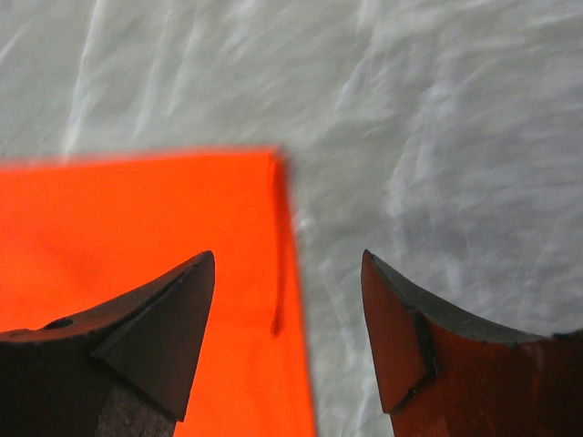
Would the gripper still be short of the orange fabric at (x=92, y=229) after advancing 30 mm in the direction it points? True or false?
true
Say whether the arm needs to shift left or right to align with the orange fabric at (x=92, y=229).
left
